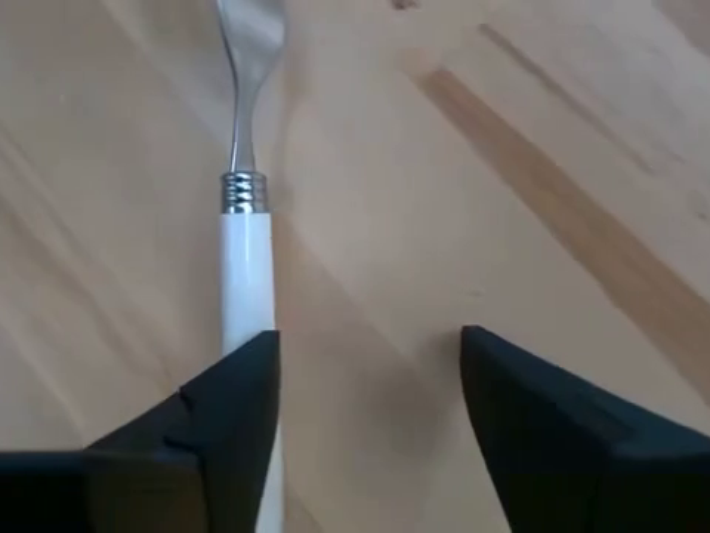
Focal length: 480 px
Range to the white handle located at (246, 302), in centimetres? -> 10.3 centimetres
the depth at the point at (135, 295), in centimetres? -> 12.6 centimetres
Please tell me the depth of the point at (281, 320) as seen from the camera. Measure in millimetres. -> 117 millimetres
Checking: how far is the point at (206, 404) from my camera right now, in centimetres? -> 6.7 centimetres
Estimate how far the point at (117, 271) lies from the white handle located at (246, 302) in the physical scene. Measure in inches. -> 1.9 inches
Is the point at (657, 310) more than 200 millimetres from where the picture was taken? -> no
